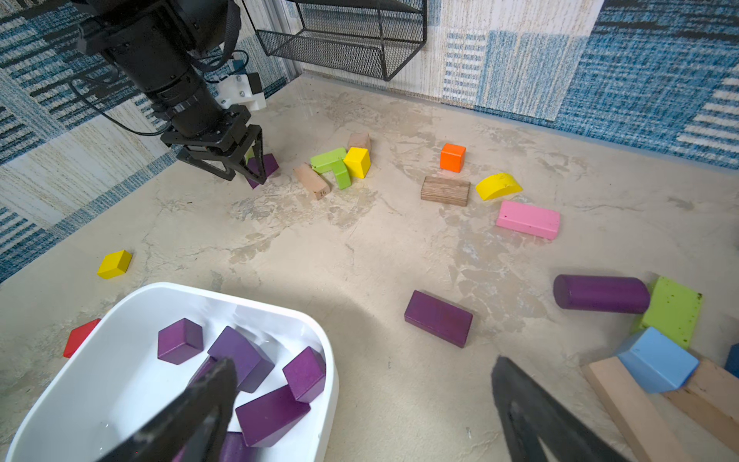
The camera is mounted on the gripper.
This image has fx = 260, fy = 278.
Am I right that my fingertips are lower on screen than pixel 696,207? Yes.
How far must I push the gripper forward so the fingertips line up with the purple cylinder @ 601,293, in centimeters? Around 11.9 cm forward.
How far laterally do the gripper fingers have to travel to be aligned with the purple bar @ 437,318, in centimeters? That's 6.8 cm right.
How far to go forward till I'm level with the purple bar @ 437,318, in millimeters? About 126 mm along the axis.
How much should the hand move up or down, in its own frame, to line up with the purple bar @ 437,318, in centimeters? The up/down offset of the purple bar @ 437,318 from the tool axis, in the tool frame, is 9.6 cm down.
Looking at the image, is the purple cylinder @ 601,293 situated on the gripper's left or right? right
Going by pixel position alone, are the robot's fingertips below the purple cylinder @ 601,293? Yes.
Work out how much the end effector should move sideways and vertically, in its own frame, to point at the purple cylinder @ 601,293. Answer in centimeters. Move the gripper 20.5 cm right and 6.0 cm down.
